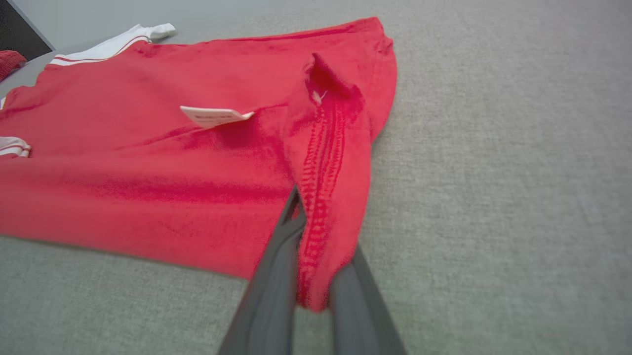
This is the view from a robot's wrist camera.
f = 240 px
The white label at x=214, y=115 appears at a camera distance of 0.142 metres.
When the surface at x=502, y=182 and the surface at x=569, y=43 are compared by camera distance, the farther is the surface at x=569, y=43.
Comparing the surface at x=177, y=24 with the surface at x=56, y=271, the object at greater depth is the surface at x=177, y=24.
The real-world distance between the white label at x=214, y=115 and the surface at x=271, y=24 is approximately 0.188 metres.
